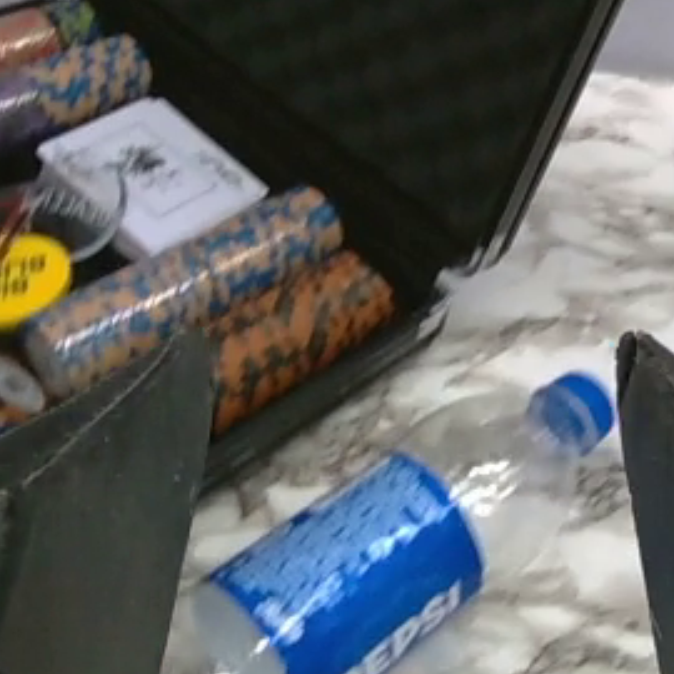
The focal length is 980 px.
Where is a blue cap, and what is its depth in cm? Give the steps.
Position in the image: (575, 403)
Edge pixels: (549, 382), (602, 435)
Apparent size = √((602 - 549)² + (435 - 382)²) = 75 px
Physical size ≈ 2.9 cm
Distance from the camera = focal length · physical size / apparent size = 980 · 2.9 / 75 = 37.9 cm
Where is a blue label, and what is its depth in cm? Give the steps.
Position in the image: (363, 575)
Edge pixels: (275, 643), (462, 518)
Apparent size = √((462 - 275)² + (643 - 518)²) = 225 px
Physical size ≈ 7.1 cm
Distance from the camera = focal length · physical size / apparent size = 980 · 7.1 / 225 = 30.9 cm
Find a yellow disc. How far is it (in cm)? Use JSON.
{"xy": [31, 275], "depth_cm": 40.0}
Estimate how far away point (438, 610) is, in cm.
31.1
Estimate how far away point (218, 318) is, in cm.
38.3
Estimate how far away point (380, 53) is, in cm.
44.5
